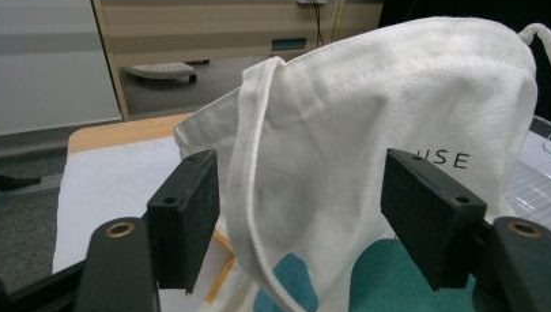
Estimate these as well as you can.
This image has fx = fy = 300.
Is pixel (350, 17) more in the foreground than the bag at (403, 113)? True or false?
False
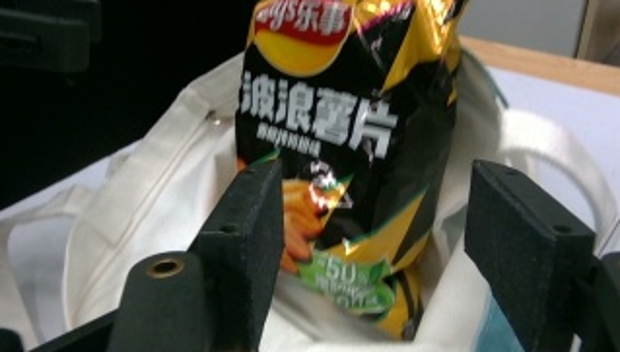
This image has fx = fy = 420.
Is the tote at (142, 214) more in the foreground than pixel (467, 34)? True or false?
True
